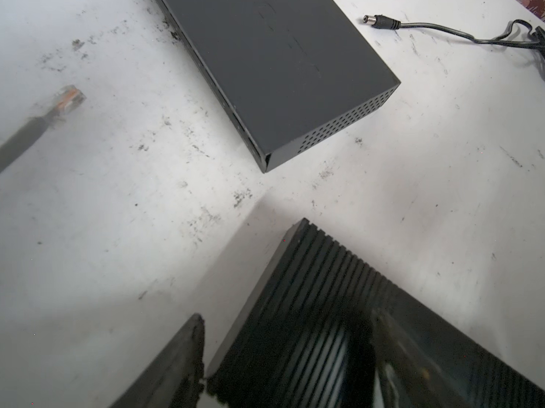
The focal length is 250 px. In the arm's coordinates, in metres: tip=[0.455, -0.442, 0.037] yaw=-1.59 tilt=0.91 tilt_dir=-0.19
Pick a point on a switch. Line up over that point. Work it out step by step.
Switch: pixel (317, 291)
Going straight down, the gripper lands at: (284, 325)
Offset right in the image ≈ 0.012 m
Offset up in the image ≈ 0.011 m
Image right, in the arm's axes = (cos(yaw), sin(yaw)) = (cos(-1.59), sin(-1.59)) = (-0.019, -1.000)
Image up, in the arm's axes = (-sin(yaw), cos(yaw)) = (1.000, -0.019)
Move = offset right × image right + offset up × image up = 0.012 × (-0.019, -1.000) + 0.011 × (1.000, -0.019) = (0.011, -0.012) m
Goal = tip + move = (0.455, -0.442) + (0.011, -0.012) = (0.466, -0.454) m
Distance to move = √(0.011² + (-0.012)²) = 0.016 m
Lined up before moving (within 0.02 m)? 0.016 < 0.02, so yes
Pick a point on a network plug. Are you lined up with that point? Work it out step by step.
Network plug: pixel (68, 98)
Going straight down, the gripper lands at: (284, 325)
Offset right in the image ≈ -0.104 m
Offset up in the image ≈ 0.092 m
Image right, in the arm's axes = (cos(yaw), sin(yaw)) = (cos(-1.59), sin(-1.59)) = (-0.019, -1.000)
Image up, in the arm's axes = (-sin(yaw), cos(yaw)) = (1.000, -0.019)
Move = offset right × image right + offset up × image up = -0.104 × (-0.019, -1.000) + 0.092 × (1.000, -0.019) = (0.094, 0.102) m
Goal = tip + move = (0.455, -0.442) + (0.094, 0.102) = (0.549, -0.340) m
Distance to move = √(0.094² + 0.102²) = 0.139 m
Lined up (within 0.02 m)? 0.139 ≥ 0.02, so no
